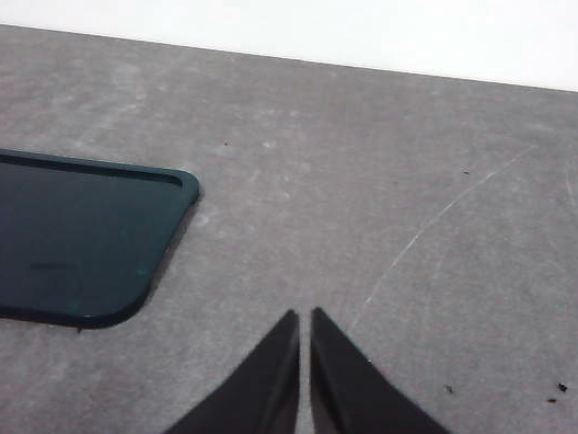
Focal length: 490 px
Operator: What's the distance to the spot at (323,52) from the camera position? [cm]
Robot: The depth is 68.5 cm.
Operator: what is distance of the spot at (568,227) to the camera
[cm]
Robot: It's about 39.0 cm away.
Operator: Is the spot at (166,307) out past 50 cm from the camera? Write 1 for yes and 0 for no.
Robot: 0
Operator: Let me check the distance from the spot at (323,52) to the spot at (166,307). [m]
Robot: My estimate is 0.503 m.
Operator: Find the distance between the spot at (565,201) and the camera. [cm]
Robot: It's about 42.6 cm away.
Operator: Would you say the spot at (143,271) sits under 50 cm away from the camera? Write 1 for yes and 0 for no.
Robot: 1
